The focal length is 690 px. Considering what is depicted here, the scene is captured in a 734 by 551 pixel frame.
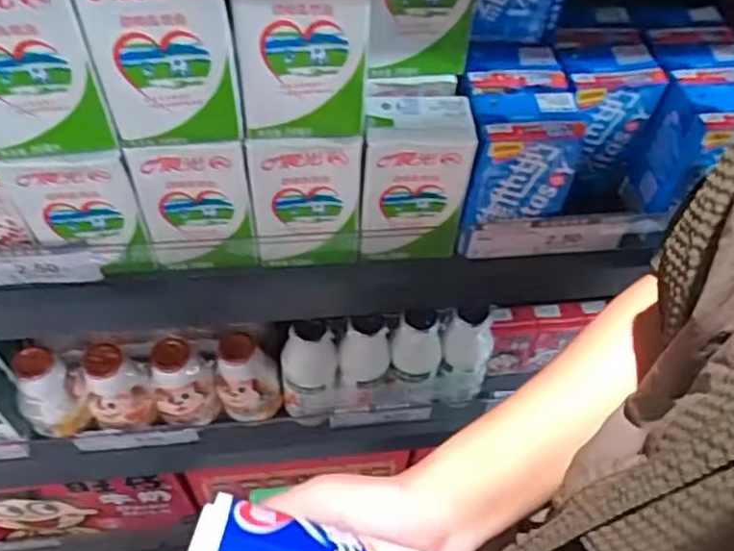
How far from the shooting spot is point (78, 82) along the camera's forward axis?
1.121 feet

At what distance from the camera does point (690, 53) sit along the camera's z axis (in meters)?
0.451

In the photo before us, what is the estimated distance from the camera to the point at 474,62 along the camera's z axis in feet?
1.410

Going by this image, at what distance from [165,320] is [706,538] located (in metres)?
0.351

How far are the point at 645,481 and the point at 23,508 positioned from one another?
76.4cm

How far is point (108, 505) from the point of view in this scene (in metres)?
0.814

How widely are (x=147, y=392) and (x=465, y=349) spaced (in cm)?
29.2

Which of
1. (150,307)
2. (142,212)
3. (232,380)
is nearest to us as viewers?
(142,212)

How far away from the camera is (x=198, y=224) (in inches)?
17.03

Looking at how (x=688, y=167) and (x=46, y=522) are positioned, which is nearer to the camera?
(x=688, y=167)

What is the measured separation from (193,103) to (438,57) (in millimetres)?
148

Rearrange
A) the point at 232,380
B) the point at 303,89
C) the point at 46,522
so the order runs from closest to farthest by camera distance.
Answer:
the point at 303,89 → the point at 232,380 → the point at 46,522

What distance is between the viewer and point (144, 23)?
1.057 feet

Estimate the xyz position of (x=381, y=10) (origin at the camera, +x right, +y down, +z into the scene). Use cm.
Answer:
(0.8, -14.7, 38.7)

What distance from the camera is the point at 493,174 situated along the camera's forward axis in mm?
421

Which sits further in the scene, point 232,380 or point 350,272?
point 232,380

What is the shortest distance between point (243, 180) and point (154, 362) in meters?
0.268

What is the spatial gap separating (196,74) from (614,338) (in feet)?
0.901

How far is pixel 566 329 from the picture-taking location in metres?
0.672

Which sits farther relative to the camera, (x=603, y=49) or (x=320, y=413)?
(x=320, y=413)

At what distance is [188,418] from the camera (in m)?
0.654

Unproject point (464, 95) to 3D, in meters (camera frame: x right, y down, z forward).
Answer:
(0.059, -0.108, 0.417)

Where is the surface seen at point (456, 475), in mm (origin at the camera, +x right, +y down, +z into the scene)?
(47, 105, 356)
